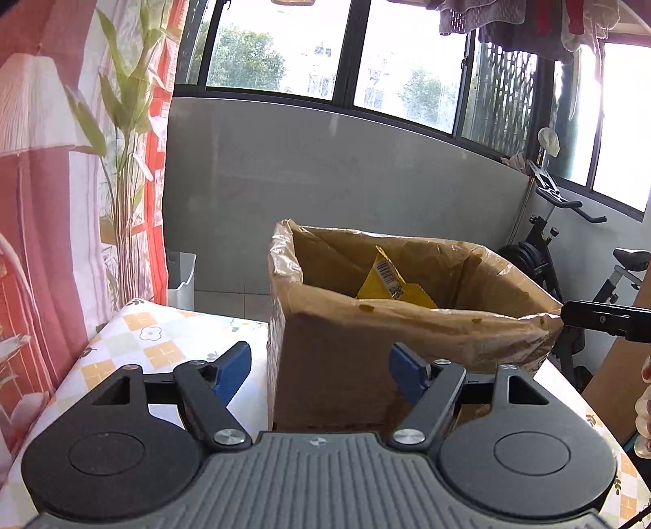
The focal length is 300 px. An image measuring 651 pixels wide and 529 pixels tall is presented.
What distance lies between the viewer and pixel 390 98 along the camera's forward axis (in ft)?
4.76

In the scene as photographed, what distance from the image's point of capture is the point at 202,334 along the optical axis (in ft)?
1.59

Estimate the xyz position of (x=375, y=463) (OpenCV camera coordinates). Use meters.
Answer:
(0.011, 0.037, 0.052)

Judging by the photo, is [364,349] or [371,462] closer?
[371,462]

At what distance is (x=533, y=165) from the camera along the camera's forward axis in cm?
133.1

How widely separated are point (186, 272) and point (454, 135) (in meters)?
1.64

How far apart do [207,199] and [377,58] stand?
118.1cm

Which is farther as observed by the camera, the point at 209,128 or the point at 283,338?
the point at 209,128

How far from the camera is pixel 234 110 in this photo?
1201 millimetres

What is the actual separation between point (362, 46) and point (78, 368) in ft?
5.79

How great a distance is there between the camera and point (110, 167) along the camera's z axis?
42.6 centimetres

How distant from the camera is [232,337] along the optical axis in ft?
1.62

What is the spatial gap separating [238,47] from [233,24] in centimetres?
14.9

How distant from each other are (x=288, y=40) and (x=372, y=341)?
1607mm

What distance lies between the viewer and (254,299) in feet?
5.21

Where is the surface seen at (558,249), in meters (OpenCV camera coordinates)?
(1.478, -0.160, 1.440)

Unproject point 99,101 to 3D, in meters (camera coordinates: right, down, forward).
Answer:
(-0.346, -0.275, 0.328)

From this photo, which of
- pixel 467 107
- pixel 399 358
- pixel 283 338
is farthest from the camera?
pixel 467 107

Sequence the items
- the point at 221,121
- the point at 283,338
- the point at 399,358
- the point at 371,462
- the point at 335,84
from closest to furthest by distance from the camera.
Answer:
the point at 371,462, the point at 399,358, the point at 283,338, the point at 221,121, the point at 335,84

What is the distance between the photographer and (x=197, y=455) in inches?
2.04

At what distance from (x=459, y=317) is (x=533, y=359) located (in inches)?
5.72

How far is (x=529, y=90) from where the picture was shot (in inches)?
61.95

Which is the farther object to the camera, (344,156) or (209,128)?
(344,156)
